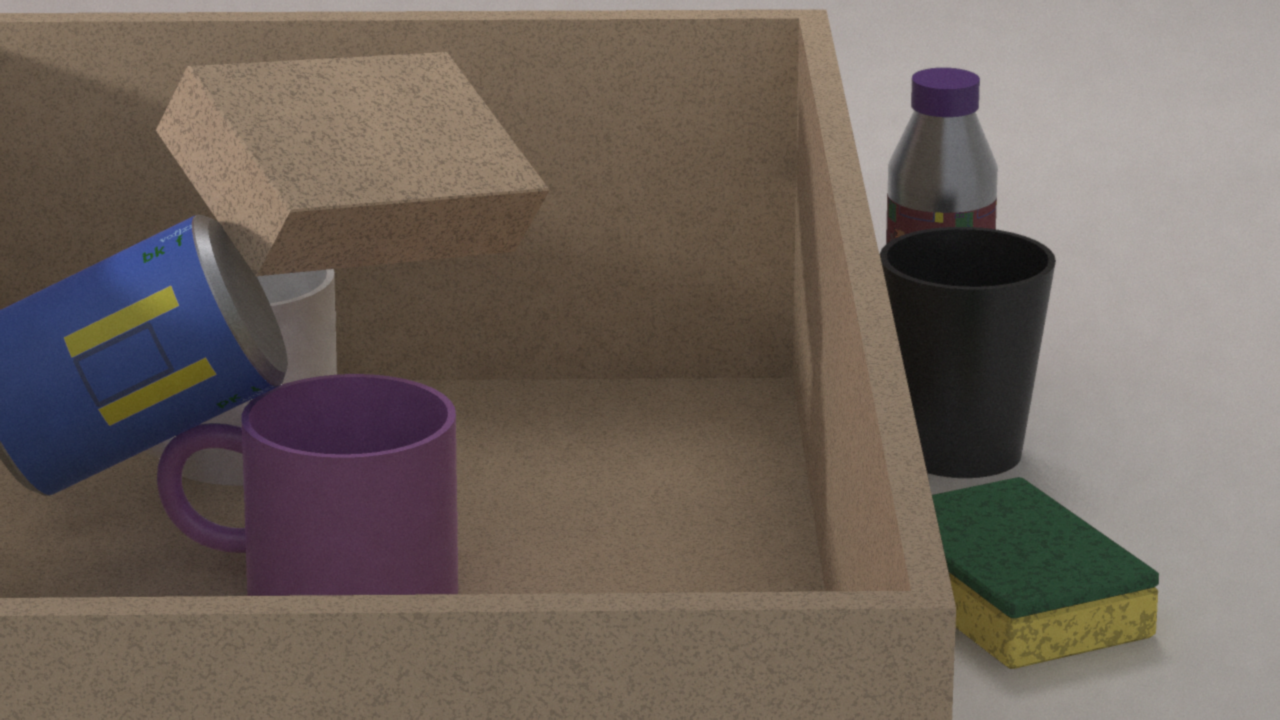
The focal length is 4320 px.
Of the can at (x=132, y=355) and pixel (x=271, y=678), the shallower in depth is pixel (x=271, y=678).
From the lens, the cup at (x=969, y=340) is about 1.79 meters away.
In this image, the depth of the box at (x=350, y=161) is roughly 1.71 meters.
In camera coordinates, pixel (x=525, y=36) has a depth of 1.86 meters.
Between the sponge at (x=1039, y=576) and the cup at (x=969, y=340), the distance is 0.15 meters.
